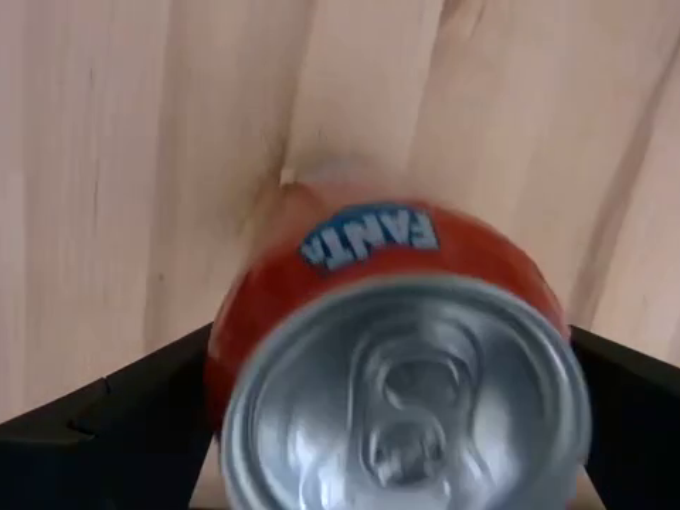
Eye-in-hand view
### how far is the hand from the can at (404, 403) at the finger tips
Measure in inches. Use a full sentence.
The distance from the fingertips to the can at (404, 403) is 1.5 inches.

